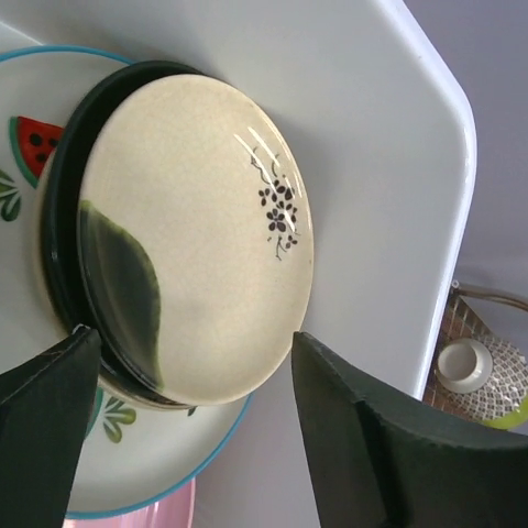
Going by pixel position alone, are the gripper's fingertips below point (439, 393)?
no
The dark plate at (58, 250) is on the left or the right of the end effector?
left
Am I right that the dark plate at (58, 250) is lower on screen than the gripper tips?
no
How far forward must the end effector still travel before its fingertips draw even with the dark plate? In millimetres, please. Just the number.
24
